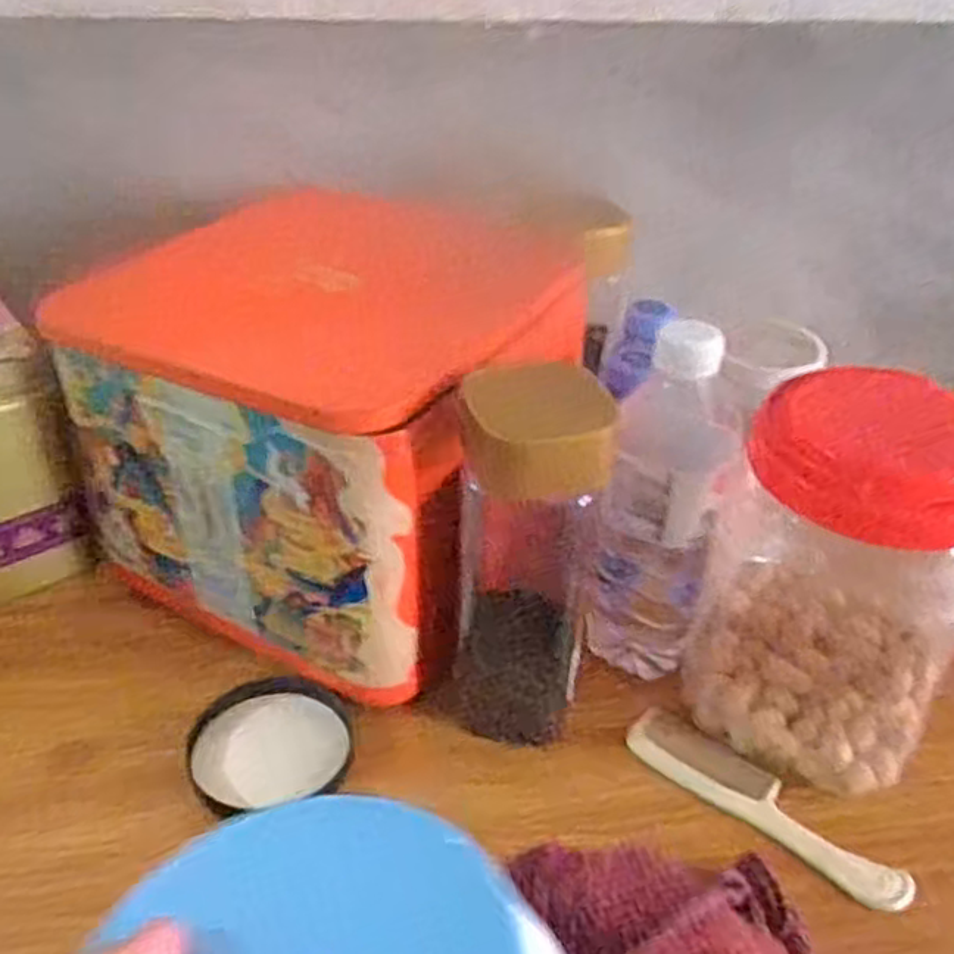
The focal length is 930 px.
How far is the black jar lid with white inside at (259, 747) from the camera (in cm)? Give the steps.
Edge pixels: (185, 747), (354, 747)
Real span ≈ 8.9 cm
Span in the image = 354 - 185 = 169 px
Distance = focal length * real span / span in the image = 930 * 8.9 / 169 = 49.0 cm
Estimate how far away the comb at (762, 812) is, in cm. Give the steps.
Edge pixels: (634, 722), (913, 902)
Real span ≈ 16.8 cm
Span in the image = sqrt((913 - 634)^2 + (902 - 722)^2) = 332 px
Distance = focal length * real span / span in the image = 930 * 16.8 / 332 = 47.1 cm
